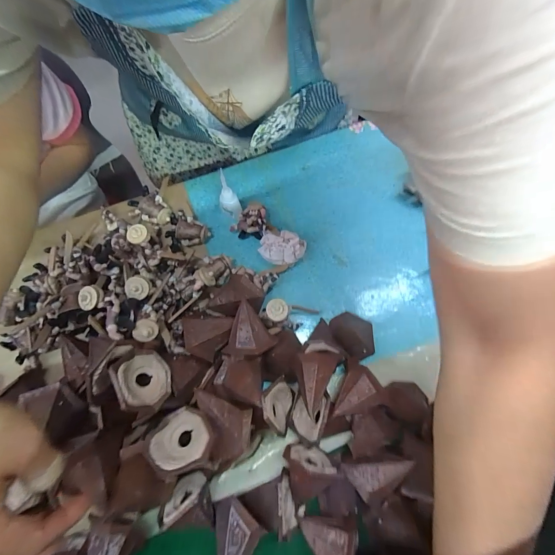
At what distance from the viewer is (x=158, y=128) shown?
0.474m

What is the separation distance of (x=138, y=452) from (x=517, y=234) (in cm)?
36.1

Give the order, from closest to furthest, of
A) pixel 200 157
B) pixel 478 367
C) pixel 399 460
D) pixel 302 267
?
1. pixel 478 367
2. pixel 399 460
3. pixel 302 267
4. pixel 200 157

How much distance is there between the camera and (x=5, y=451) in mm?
174

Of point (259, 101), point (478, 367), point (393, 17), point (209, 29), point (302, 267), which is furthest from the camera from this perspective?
point (302, 267)

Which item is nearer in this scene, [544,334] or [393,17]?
[393,17]

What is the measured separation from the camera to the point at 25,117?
0.255 metres

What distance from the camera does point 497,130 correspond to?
0.138 meters

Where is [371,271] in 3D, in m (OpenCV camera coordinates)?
(0.138, -0.009, 0.444)

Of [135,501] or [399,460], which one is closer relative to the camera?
[135,501]

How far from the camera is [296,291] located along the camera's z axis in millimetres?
431

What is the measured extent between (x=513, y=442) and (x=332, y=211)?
35.3cm

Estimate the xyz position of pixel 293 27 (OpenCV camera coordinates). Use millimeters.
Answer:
(9, -149, 173)

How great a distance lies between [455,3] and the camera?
11.6 centimetres

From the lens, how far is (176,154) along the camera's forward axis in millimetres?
552

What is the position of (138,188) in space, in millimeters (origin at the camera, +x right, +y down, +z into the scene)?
(-393, -251, 825)

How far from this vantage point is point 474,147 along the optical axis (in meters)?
0.146

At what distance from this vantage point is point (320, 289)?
0.435m

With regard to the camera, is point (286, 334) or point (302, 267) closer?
point (286, 334)

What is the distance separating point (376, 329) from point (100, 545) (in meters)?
0.389

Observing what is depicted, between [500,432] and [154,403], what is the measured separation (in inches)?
11.75

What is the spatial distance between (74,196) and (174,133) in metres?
0.321

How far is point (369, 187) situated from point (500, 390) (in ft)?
1.179
